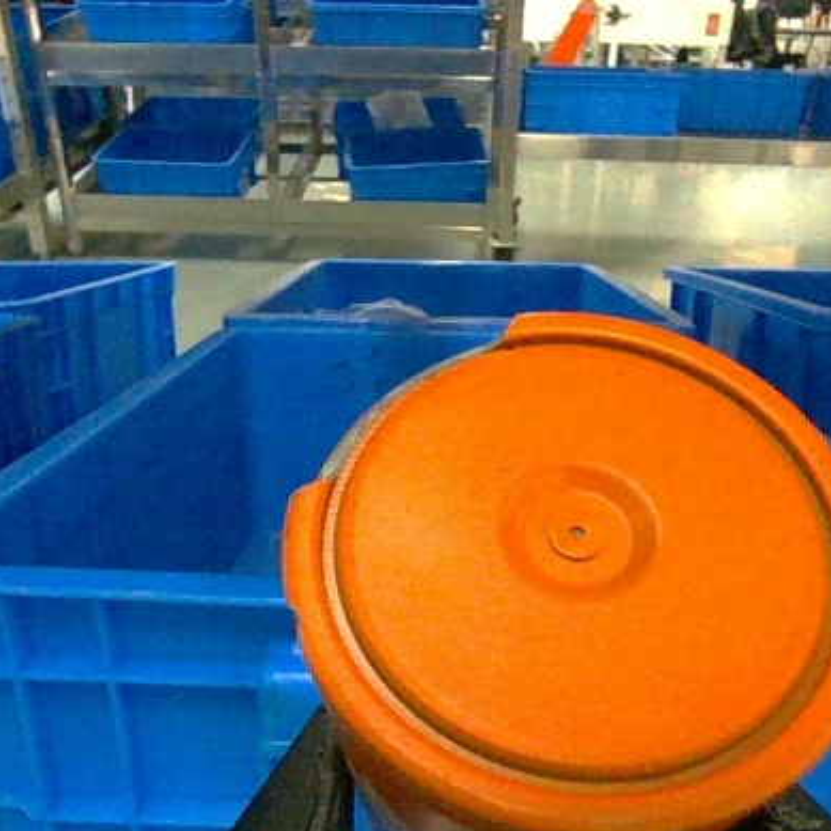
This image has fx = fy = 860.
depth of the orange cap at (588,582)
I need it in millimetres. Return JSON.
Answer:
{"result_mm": 63}
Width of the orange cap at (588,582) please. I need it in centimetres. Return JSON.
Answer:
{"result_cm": 4.2}
